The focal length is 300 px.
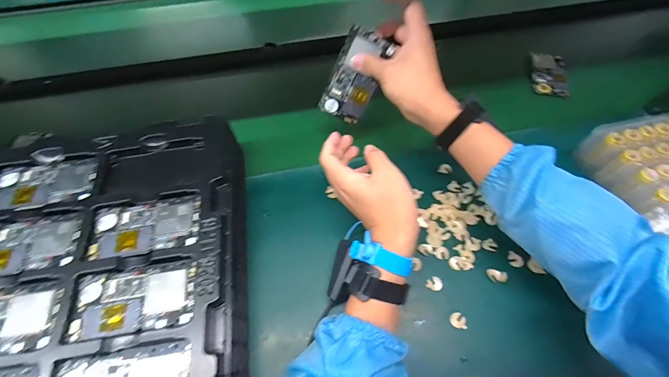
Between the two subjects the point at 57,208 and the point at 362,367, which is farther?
the point at 57,208

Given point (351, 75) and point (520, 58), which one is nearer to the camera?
point (351, 75)

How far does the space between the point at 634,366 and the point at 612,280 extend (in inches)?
3.00

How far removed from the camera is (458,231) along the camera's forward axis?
42.8 cm

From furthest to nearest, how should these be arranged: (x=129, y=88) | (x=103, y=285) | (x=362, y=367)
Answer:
(x=129, y=88), (x=103, y=285), (x=362, y=367)

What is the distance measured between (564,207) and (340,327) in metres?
0.255

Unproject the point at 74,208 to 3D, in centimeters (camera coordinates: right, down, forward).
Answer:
(-32.5, 2.5, 37.4)

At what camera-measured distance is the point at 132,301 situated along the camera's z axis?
0.317 meters

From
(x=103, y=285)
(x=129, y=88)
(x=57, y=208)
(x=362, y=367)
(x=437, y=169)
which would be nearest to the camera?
(x=362, y=367)

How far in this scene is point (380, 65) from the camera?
1.296 feet

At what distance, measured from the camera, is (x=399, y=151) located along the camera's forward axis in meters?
0.528

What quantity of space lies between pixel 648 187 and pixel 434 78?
31.8 cm

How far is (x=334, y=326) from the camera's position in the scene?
308mm

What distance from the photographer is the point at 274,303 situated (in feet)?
1.245

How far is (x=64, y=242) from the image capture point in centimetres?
35.3

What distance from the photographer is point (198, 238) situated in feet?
1.139

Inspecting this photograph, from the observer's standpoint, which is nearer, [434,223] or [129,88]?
[434,223]

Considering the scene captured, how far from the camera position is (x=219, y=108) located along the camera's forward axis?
0.652 m

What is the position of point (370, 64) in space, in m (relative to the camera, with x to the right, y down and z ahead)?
(0.049, -0.166, 0.403)

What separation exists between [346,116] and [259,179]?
0.551 ft

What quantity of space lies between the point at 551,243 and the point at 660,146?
28.3cm

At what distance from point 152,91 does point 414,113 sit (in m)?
0.546

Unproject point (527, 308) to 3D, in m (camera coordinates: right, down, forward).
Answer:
(0.244, 0.151, 0.378)
